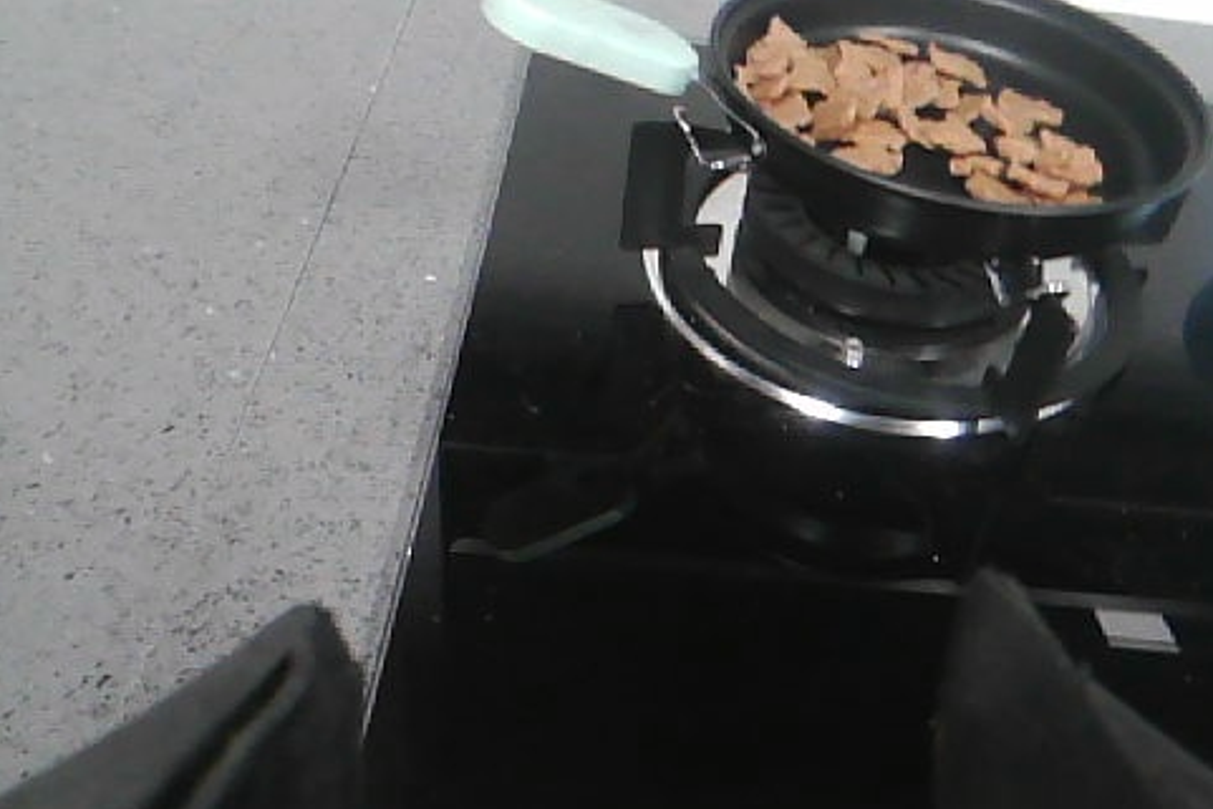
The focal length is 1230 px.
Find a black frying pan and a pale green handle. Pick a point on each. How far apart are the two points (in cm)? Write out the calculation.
Black frying pan: at (1128, 102), depth ≈ 43.6 cm
Pale green handle: at (568, 26), depth ≈ 34.1 cm
Gap across the image ≈ 18.8 cm
Depth gap = 43.6 - 34.1 = 9.5 cm
Distance = √(gap across the image² + depth gap²) = √(18.8² + 9.5²) = 21.1 cm
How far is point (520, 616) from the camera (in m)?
0.340
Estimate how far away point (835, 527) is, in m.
0.375
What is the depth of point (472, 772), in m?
0.305
